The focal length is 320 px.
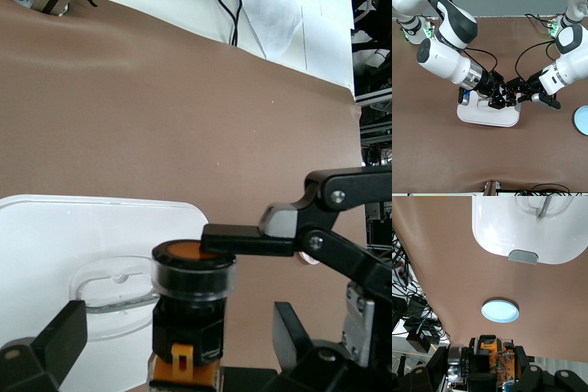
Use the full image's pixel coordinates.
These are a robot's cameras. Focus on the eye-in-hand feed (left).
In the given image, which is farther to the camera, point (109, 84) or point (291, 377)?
point (109, 84)

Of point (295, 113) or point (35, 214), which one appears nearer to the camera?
point (35, 214)

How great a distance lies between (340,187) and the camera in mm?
134

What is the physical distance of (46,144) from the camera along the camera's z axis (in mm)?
480

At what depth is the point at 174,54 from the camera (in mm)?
652

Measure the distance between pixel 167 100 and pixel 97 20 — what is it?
0.181 meters

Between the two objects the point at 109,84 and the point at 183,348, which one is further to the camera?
the point at 109,84

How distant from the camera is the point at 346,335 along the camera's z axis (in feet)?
0.503

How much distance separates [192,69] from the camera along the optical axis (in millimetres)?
683

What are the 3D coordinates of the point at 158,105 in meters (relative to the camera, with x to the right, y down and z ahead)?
(-0.074, -0.176, 0.620)

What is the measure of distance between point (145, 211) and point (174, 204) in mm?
50

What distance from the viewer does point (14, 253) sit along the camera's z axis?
31.0 cm

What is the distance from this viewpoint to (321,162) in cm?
104.4

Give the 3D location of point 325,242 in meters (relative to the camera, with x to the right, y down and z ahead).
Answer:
(0.055, 0.020, 0.133)

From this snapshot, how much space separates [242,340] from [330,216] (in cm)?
71.2

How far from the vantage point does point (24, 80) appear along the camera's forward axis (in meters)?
0.464

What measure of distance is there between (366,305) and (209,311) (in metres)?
0.066

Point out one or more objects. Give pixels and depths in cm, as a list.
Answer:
- orange cap [188, 251]: 14.4 cm
- box lid [58, 237]: 33.9 cm
